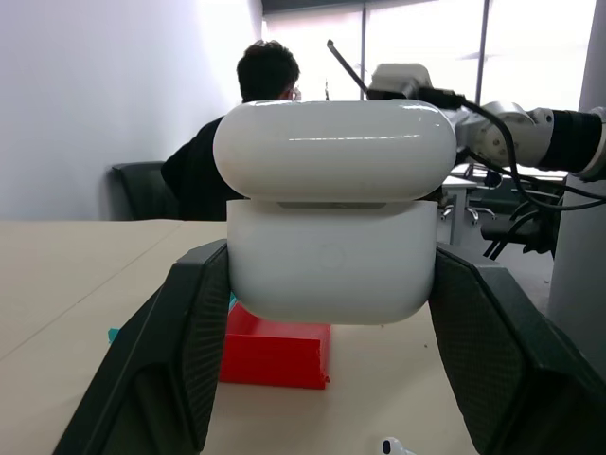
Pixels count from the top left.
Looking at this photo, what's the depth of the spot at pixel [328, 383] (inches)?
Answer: About 10.5 inches
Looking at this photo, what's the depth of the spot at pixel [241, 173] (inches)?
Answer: About 3.2 inches
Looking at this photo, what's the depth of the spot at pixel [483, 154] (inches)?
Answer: About 13.8 inches
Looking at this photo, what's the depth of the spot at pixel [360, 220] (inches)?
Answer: About 3.3 inches
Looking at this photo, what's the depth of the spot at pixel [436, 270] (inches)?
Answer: About 3.6 inches
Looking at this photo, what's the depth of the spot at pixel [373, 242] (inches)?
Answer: About 3.3 inches
